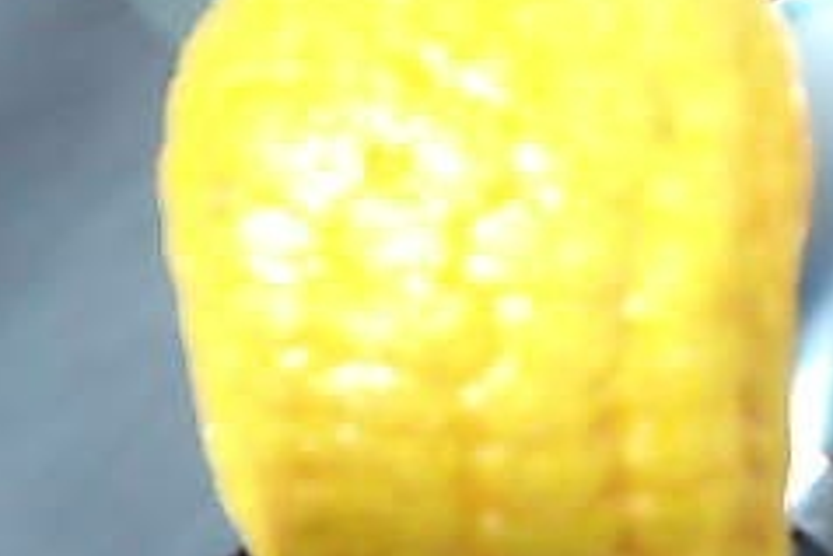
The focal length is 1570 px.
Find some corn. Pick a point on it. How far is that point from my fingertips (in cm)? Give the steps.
Where the fingertips would meet: at (558, 554), depth ≈ 13.4 cm
Corn: at (488, 152), depth ≈ 8.9 cm
Forward = object depth - fingertip depth = 8.9 - 13.4 = -4.5 cm
Right of the fingertips ≈ -0.4 cm
Down from the fingertips ≈ -3.1 cm
Distance = √(forward² + right² + down²) = √((-4.5)² + (-0.4)² + (-3.1)²) = 5.5 cm
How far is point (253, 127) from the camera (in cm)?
9.2
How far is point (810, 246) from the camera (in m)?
0.349
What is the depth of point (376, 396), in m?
0.091
